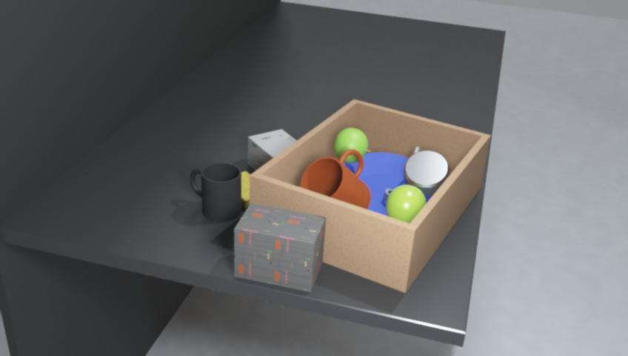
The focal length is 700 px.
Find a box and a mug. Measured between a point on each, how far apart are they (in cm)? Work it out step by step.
Box: pixel (279, 247), depth ~ 107.7 cm
Mug: pixel (330, 179), depth ~ 126.4 cm
Gap across the image ~ 13.3 cm
Depth gap = 126.4 - 107.7 = 18.7 cm
Total distance = sqrt(gap across the image**2 + depth gap**2) = sqrt(13.3**2 + 18.7**2) = 22.9 cm
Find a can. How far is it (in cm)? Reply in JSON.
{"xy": [426, 171], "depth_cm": 129.2}
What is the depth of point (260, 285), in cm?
111.4
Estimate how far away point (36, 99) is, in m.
1.256
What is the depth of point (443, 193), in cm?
116.0
